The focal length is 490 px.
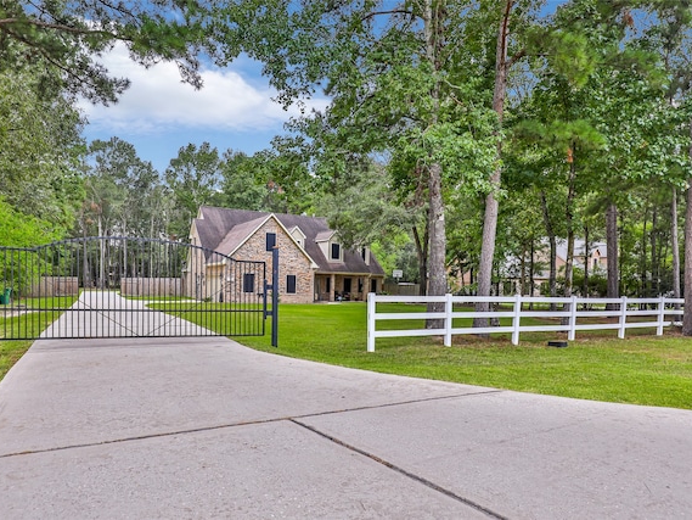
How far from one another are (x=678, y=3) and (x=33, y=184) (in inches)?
899

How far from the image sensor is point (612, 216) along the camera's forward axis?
58.3 feet

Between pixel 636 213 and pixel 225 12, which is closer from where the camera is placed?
pixel 225 12

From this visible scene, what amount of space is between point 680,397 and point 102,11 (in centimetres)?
1353

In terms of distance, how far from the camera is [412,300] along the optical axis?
9604mm

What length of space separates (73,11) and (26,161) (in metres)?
6.93

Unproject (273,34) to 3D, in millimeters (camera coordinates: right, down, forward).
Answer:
(-1517, -4670, 10232)

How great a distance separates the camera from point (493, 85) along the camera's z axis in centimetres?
1265

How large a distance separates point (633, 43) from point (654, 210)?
47.2 ft

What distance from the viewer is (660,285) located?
29904 mm

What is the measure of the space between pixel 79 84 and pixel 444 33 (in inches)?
385

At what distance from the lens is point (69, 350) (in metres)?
8.61

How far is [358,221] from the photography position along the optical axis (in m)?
23.9

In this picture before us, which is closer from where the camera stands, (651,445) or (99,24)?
(651,445)

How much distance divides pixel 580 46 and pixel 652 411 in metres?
7.70

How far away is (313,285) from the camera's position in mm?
29977

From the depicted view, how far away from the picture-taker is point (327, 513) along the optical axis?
2.68 metres

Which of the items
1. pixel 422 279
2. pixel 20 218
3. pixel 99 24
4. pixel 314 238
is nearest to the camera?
pixel 99 24

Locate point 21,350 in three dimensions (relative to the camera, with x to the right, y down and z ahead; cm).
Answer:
(-591, 164, 887)

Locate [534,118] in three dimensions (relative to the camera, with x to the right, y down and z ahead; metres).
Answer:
(4.75, -3.56, 12.61)

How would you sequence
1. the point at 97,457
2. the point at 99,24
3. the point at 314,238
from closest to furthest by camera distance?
the point at 97,457
the point at 99,24
the point at 314,238

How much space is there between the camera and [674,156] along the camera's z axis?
1168 centimetres

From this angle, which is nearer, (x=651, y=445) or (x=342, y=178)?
(x=651, y=445)
